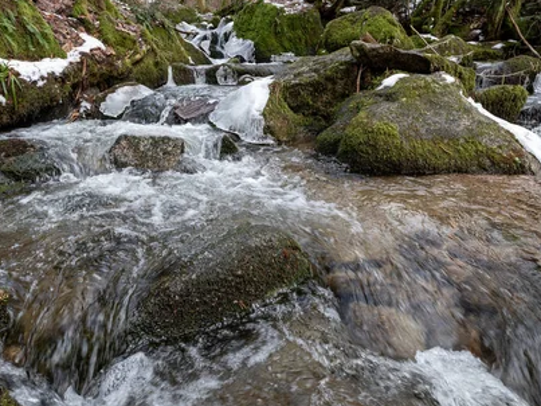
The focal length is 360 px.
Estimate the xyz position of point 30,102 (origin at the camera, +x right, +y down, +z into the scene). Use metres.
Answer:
(-3.49, -1.45, 5.03)

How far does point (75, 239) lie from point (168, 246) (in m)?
0.80

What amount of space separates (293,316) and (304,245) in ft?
2.57

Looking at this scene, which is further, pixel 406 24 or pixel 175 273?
pixel 406 24

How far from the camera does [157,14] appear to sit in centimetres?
990

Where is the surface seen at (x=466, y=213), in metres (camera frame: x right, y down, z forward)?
(1.85, 0.09, 3.58)

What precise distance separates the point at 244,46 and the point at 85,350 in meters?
11.3

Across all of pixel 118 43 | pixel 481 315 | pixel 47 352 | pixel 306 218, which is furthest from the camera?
pixel 118 43

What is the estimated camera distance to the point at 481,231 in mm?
3325

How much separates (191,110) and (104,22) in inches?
123

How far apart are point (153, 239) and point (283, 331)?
57.7 inches

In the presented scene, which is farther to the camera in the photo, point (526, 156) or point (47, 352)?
point (526, 156)

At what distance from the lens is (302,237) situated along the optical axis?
129 inches

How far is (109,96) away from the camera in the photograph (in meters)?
6.23

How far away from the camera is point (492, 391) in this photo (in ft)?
7.34

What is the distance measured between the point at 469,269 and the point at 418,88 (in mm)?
3132

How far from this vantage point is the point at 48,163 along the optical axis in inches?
167

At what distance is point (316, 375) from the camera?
6.88ft

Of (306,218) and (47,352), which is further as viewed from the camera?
(306,218)

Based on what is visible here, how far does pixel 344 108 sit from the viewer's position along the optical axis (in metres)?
5.71

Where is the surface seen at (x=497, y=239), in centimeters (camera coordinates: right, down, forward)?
(191, 31, 323)

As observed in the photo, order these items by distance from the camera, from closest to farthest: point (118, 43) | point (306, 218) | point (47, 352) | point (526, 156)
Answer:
1. point (47, 352)
2. point (306, 218)
3. point (526, 156)
4. point (118, 43)

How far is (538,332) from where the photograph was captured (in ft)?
8.19
